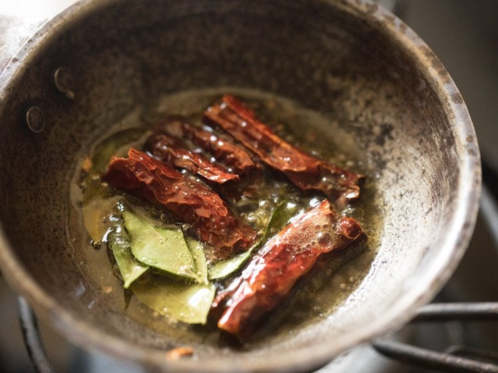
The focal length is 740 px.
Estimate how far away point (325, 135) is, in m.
0.234
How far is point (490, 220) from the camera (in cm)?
24.2
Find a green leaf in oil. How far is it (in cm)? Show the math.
Position in the image: (268, 231)
Edges: (209, 279), (293, 206)
Size in pixels = sqrt((293 - 209)^2 + (279 - 206)^2) = 111 px
Real size ≈ 3.1 cm
Depth = focal length * real size / size in pixels = 740 * 3.1 / 111 = 20.7 cm
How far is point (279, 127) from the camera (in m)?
0.236
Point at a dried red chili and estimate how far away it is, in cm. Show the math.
Position in the image: (282, 152)
Edges: (210, 107), (355, 197)
Size in pixels = sqrt((355 - 210)^2 + (197 - 107)^2) = 171 px
Real size ≈ 5.1 cm
Depth = focal length * real size / size in pixels = 740 * 5.1 / 171 = 22.1 cm
